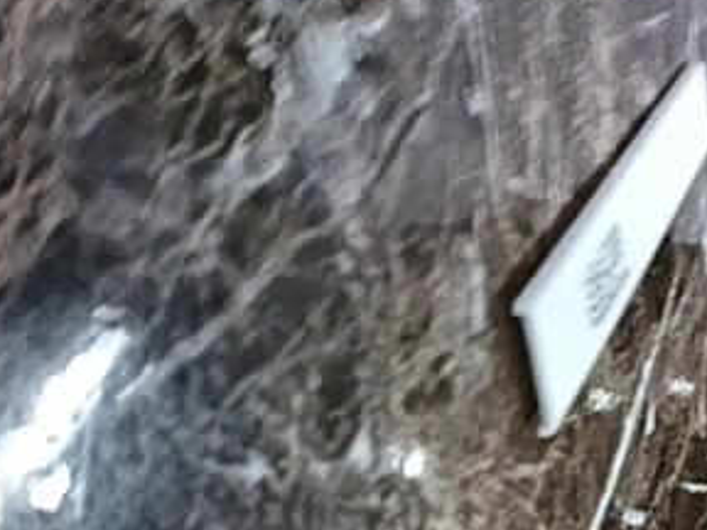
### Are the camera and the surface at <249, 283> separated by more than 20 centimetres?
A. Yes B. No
B

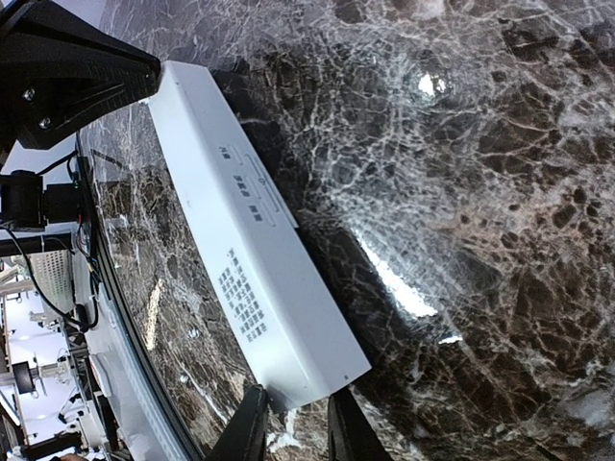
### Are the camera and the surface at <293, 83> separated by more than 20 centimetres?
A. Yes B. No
B

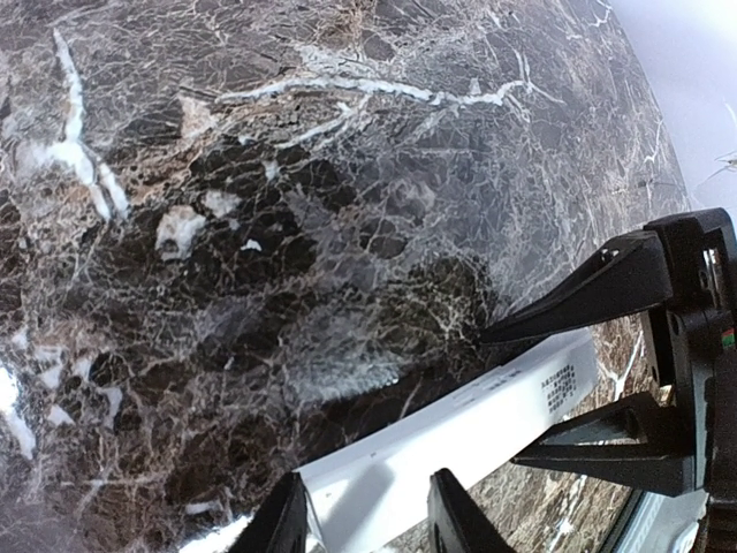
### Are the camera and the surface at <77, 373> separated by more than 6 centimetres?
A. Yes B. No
A

